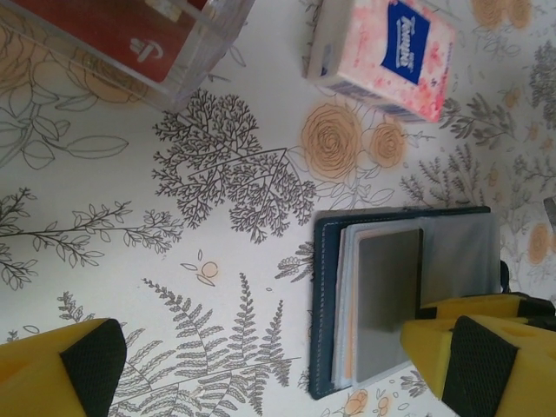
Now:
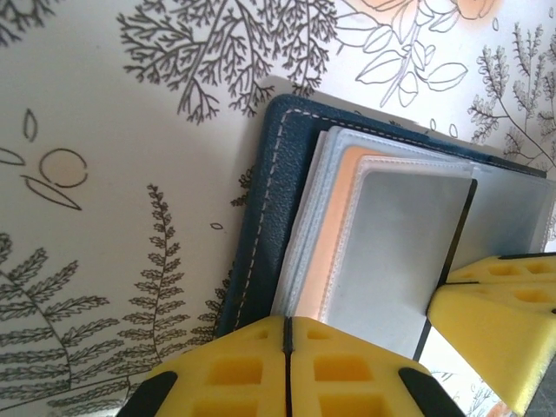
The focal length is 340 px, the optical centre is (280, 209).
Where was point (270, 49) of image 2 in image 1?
[286, 207]
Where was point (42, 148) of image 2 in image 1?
[203, 262]
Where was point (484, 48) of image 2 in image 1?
[402, 177]
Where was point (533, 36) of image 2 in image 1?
[434, 163]
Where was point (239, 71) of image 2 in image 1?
[274, 219]
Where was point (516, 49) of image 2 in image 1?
[424, 172]
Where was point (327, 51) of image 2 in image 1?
[312, 201]
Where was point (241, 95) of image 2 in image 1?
[275, 228]
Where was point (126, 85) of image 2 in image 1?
[231, 233]
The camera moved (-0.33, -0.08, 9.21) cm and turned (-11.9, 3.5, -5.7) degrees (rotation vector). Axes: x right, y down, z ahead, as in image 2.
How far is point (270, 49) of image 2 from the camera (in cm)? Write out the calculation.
Same point in image 1: (286, 207)
Lens distortion: small
Corrected for the turn = (286, 207) rotated by (11.9, -3.5, 5.7) degrees = (269, 135)
Disparity in y = 135 - 49 = 86 px
Pixels from centre = 135 - 209 = -74 px
Depth = (focal length · move down - pixels from centre · move ahead) / disparity = (340 · (-0.08) - (-74) · 9.21) / 86 = (-27.2 - (-681.54)) / 86 = 654.34 / 86 = 7.6 cm
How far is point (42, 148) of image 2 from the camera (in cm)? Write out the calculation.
Same point in image 1: (203, 262)
Lens distortion: small
Corrected for the turn = (203, 262) rotated by (11.9, -3.5, 5.7) degrees = (180, 182)
Disparity in x = 180 - 42 = 138 px
Pixels from centre = 180 - 280 = -100 px
Depth = (focal length · move right - pixels from centre · move ahead) / disparity = (340 · (-0.33) - (-100) · 9.21) / 138 = (-112.2 - (-921)) / 138 = 808.8 / 138 = 5.9 cm
